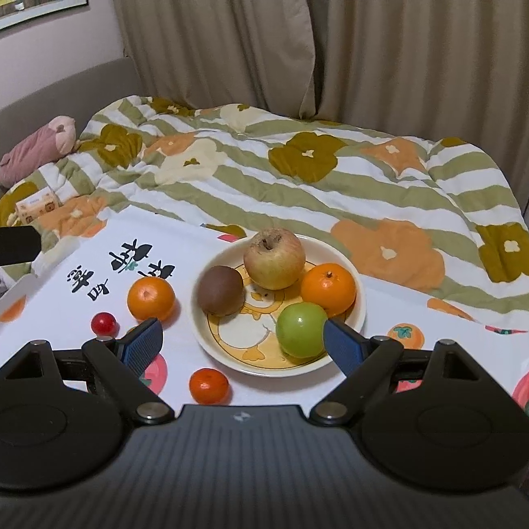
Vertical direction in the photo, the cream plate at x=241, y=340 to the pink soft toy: up.
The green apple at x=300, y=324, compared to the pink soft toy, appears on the right side in the image.
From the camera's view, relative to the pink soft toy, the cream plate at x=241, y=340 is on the right.
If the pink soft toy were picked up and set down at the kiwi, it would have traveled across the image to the right.
